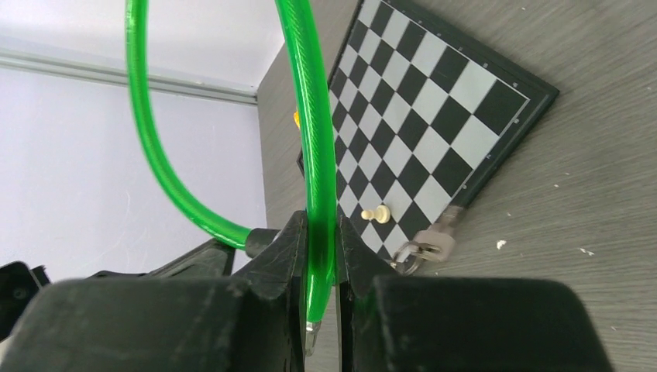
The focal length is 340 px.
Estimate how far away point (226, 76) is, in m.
0.878
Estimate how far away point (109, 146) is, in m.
0.763
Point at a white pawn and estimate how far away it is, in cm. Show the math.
Position in the image: (380, 215)
Edges: (364, 210), (390, 216)
Span in pixels = √((390 − 364)² + (216 − 210)²) = 27 px
Physical span ≈ 3.1 cm
Depth = focal length × physical span / span in pixels = 340 × 3.1 / 27 = 39.0 cm
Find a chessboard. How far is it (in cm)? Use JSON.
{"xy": [438, 105], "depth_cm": 33.1}
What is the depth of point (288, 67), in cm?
72.4
